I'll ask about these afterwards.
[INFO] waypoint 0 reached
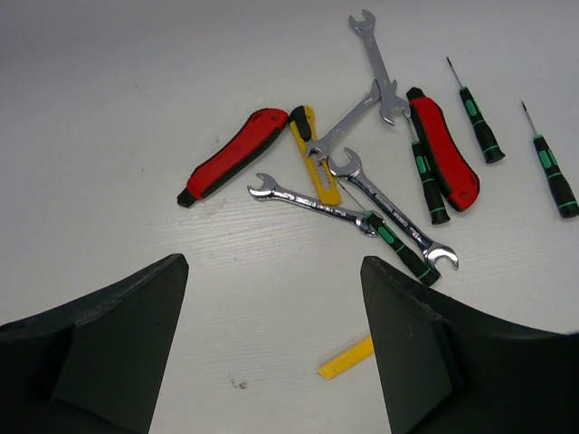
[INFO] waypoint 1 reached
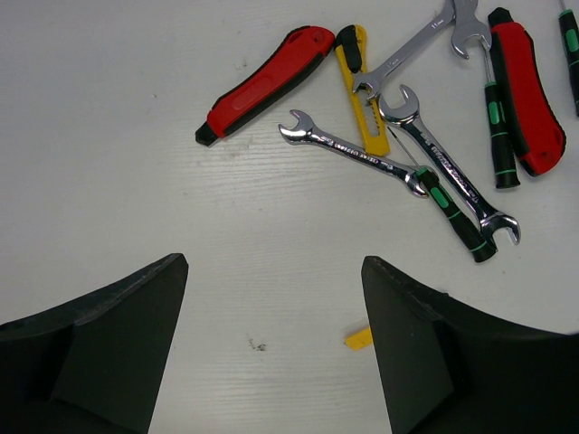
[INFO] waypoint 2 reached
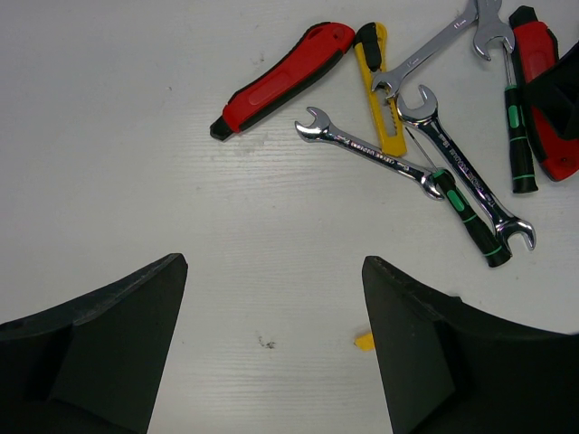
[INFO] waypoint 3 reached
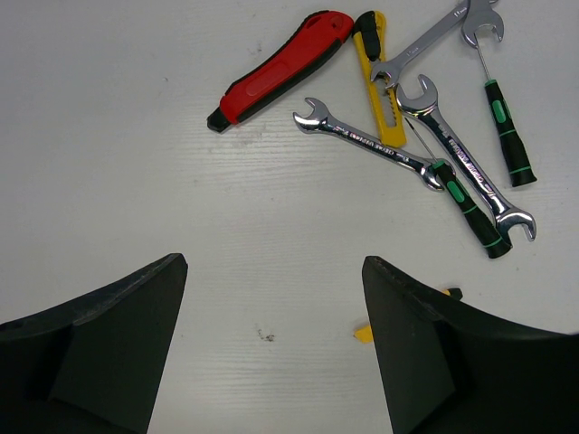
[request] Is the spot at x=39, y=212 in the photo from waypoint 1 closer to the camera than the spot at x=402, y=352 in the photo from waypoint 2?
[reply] No
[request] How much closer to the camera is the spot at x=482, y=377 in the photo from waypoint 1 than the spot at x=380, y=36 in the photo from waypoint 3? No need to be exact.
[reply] 10 inches
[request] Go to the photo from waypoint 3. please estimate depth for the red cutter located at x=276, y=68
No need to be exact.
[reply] 12 inches
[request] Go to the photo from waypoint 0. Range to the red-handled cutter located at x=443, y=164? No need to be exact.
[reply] 15 inches
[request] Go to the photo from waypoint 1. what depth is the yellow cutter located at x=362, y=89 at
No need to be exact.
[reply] 13 inches
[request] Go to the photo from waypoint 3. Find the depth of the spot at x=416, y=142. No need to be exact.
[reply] 13 inches
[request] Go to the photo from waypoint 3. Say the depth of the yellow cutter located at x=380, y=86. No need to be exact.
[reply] 13 inches
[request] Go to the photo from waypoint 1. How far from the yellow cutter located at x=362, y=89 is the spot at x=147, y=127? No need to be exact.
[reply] 8 inches
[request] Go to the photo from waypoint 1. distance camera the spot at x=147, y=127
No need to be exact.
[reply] 14 inches
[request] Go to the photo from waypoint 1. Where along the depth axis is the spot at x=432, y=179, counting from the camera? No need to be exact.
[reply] 12 inches
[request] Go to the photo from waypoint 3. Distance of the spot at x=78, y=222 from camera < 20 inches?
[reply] Yes
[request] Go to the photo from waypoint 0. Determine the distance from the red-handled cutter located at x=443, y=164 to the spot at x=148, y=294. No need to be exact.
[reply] 14 inches
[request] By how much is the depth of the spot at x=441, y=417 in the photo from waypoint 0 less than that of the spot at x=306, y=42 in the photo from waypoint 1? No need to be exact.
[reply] 10 inches
